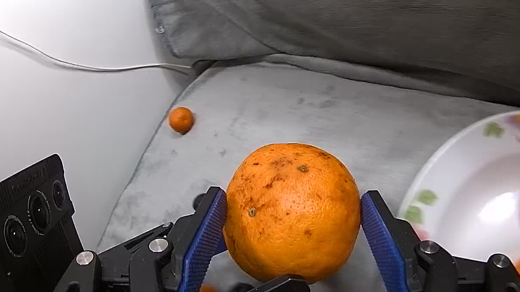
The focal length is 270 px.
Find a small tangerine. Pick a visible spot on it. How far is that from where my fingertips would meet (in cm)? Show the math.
Where the fingertips would meet: pixel (292, 199), depth ≈ 12.9 cm
Small tangerine: pixel (180, 119), depth ≈ 35.2 cm
Ahead = object depth − fingertip depth = 35.2 − 12.9 = 22.3 cm
Right of the fingertips ≈ -15.6 cm
Down from the fingertips ≈ -4.5 cm
Total distance = √(ahead² + right² + down²) = √(22.3² + (-15.6)² + (-4.5)²) = 27.6 cm
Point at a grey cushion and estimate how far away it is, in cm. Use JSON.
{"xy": [289, 113], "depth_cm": 28.0}
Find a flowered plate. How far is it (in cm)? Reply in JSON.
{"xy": [483, 156], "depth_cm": 14.2}
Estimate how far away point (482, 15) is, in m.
0.118
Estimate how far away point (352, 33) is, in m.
0.211
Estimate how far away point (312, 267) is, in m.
0.098
